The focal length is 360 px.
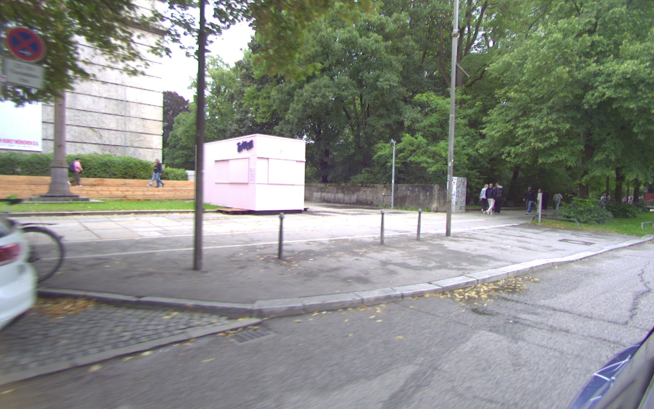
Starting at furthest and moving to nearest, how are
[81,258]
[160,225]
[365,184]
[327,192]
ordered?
[327,192] → [365,184] → [160,225] → [81,258]

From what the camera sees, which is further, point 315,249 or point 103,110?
point 103,110

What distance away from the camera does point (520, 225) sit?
15.0 m

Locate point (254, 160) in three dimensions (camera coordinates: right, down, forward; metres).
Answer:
(-2.92, -1.71, 14.29)

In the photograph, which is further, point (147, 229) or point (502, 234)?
point (502, 234)

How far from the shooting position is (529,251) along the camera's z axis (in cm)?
895

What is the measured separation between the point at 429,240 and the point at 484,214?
11589 mm

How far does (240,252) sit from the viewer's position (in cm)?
707

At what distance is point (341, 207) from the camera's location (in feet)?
68.2

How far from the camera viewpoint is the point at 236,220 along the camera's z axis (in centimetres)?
1213

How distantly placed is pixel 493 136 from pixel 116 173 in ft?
70.6

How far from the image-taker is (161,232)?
902 centimetres

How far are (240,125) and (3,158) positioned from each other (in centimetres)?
1759

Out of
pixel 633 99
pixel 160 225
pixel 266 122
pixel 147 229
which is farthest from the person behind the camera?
pixel 266 122

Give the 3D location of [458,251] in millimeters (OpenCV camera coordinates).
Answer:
(3043, 1039, 8433)

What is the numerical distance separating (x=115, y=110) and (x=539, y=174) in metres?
36.0

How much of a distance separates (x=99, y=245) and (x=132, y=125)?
2313 cm

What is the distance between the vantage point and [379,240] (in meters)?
9.38

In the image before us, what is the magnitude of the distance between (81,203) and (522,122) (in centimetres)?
2034

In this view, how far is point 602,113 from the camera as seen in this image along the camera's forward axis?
1606 cm

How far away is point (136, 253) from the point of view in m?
6.45

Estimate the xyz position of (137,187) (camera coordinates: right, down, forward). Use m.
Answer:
(-10.72, -0.90, 19.98)

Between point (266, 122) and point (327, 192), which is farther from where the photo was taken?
point (266, 122)
